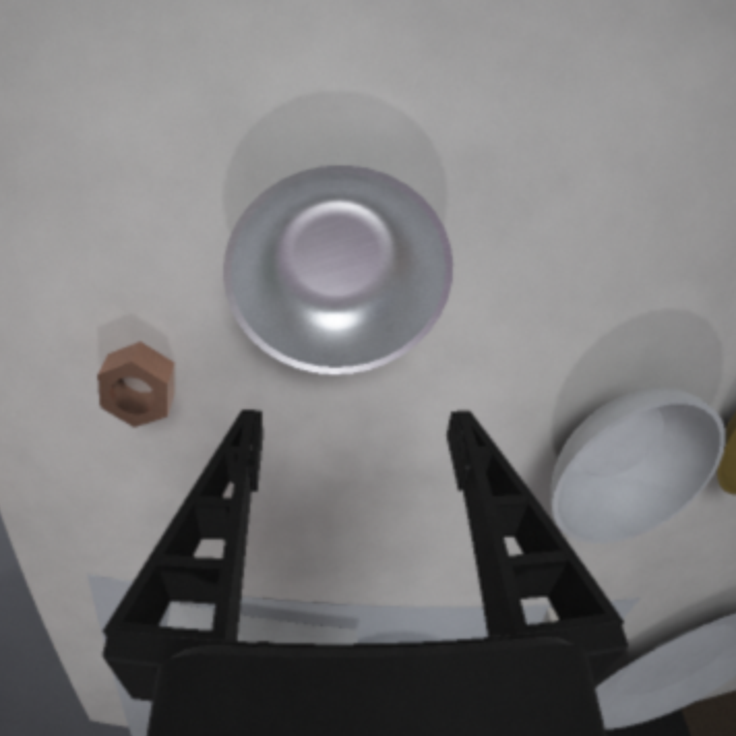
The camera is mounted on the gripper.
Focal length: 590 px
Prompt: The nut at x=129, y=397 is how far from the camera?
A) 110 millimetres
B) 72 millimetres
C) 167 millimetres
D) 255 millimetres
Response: D

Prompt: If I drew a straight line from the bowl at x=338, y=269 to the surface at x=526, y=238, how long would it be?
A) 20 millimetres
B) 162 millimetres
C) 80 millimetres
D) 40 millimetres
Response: C

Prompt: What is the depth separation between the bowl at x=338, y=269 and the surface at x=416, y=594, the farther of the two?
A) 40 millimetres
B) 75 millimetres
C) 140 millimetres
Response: C

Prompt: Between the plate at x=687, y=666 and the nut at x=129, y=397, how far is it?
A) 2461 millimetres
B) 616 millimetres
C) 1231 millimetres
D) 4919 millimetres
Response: B

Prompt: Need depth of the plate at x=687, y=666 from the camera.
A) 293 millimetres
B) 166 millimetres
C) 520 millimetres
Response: C

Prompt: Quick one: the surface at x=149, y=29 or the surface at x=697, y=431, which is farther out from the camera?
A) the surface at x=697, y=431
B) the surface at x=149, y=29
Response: A

